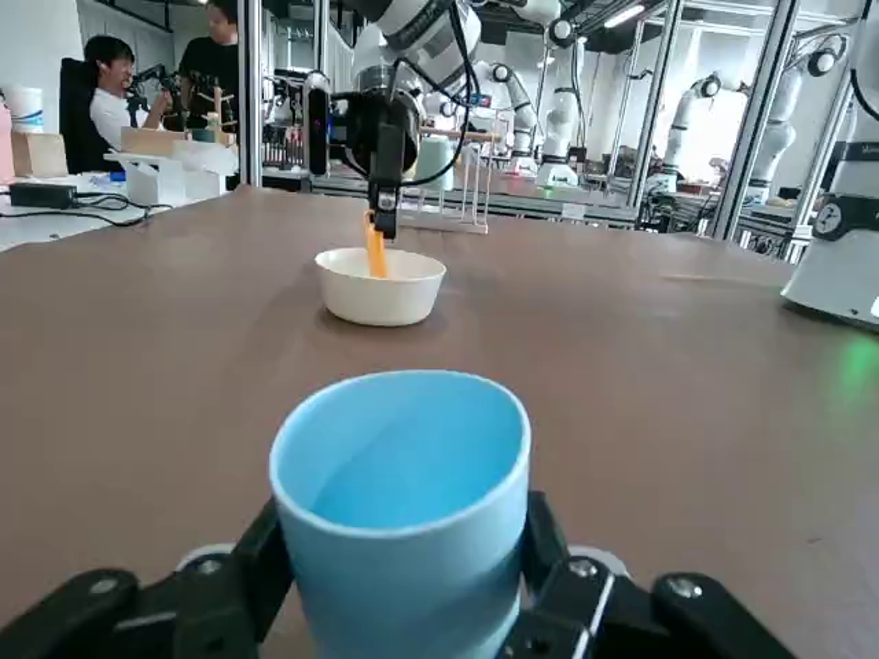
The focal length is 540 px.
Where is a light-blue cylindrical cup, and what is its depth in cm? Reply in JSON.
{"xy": [398, 470], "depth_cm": 17.1}
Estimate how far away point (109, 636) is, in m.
0.093
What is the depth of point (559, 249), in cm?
94.8
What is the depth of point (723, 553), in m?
0.235
